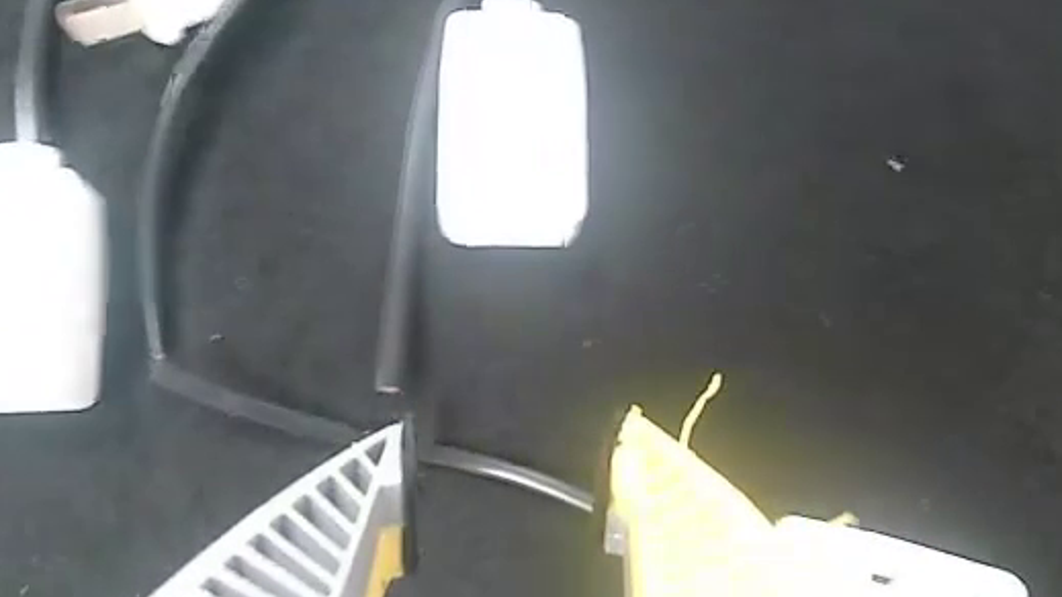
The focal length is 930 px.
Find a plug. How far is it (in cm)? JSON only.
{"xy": [7, 289], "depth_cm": 19.3}
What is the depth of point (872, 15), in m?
0.24
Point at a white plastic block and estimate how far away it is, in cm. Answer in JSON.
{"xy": [512, 95], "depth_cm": 21.0}
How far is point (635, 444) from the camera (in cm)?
12.2
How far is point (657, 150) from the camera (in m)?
0.23
